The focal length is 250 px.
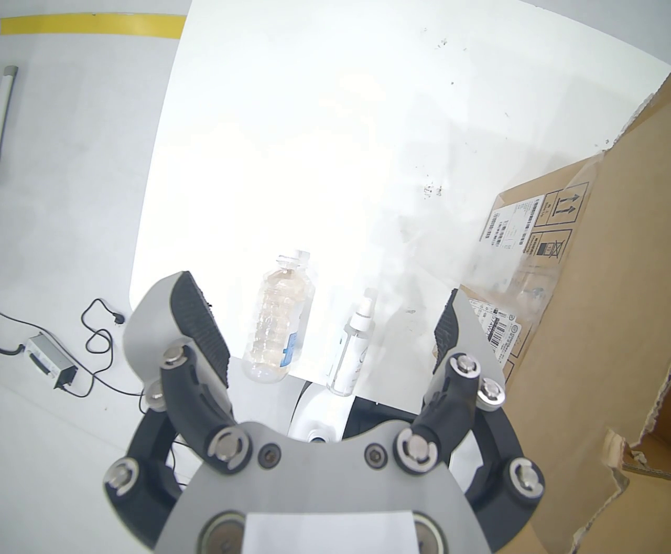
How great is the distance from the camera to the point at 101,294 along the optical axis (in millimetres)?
1060

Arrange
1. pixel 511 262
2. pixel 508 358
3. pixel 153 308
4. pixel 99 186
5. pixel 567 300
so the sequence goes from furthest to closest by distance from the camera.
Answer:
1. pixel 99 186
2. pixel 511 262
3. pixel 508 358
4. pixel 567 300
5. pixel 153 308

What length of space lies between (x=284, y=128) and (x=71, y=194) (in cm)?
129.7

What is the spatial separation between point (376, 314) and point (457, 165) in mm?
228

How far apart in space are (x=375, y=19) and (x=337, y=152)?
0.584 ft

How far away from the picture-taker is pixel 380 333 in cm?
36.4

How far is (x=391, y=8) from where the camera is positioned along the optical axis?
11.89 inches

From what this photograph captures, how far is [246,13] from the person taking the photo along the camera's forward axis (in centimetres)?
32.2

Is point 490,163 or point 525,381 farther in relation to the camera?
point 490,163

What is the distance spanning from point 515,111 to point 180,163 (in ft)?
1.53

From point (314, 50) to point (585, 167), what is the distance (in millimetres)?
342

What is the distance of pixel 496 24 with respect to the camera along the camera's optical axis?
0.29 meters

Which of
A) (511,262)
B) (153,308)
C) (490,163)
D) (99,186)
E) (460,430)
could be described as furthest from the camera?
(99,186)

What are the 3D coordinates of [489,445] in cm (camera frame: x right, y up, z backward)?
(5.3, -5.4, -7.8)

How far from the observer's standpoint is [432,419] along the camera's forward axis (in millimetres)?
70

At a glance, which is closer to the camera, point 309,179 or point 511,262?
point 511,262

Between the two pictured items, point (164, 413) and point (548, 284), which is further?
point (548, 284)

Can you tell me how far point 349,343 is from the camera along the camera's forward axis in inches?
13.08

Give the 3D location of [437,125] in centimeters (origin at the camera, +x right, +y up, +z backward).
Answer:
(14.5, 20.1, -31.8)

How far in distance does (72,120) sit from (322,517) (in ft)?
5.47

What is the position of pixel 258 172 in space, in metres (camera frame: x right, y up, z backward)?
(-0.097, 0.152, -0.352)

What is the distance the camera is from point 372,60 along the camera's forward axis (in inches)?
12.40

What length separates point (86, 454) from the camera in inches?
45.47
